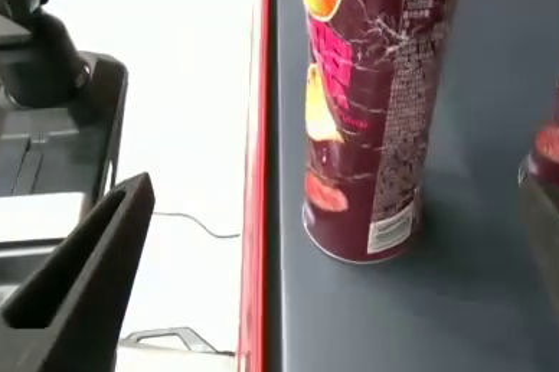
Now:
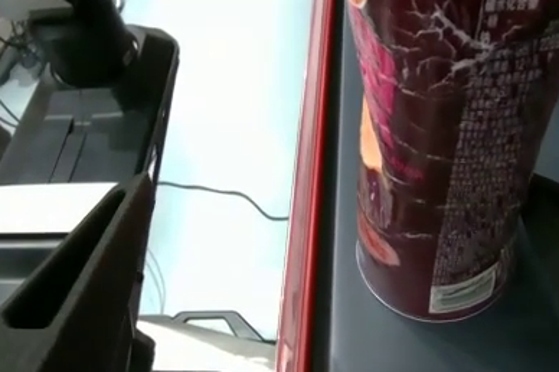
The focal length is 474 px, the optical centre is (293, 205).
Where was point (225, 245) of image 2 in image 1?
[173, 266]
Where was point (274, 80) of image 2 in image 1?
[214, 103]
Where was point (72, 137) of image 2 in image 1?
[30, 154]
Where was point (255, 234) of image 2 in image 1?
[204, 251]
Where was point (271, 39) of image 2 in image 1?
[209, 65]
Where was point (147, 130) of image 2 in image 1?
[103, 146]
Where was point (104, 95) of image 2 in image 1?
[59, 115]
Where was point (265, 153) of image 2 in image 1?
[209, 174]
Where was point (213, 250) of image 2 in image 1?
[162, 271]
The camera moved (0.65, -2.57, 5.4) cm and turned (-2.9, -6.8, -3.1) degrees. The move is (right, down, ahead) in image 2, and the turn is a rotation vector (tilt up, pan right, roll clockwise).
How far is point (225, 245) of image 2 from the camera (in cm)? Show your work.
Match in image 1: (173, 266)
Lens distortion: small
Without the rotation = (173, 266) rotated by (2.9, 6.8, 3.1) degrees = (229, 236)
Disparity in y = 236 - 245 = -9 px, too small to triangulate
Depth by eye ≈ 135.1 cm
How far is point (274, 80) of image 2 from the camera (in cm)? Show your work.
Match in image 1: (214, 103)
Lens distortion: small
Without the rotation = (214, 103) rotated by (2.9, 6.8, 3.1) degrees = (277, 76)
Disparity in y = 76 - 80 = -4 px, too small to triangulate
Depth by eye ≈ 162.9 cm
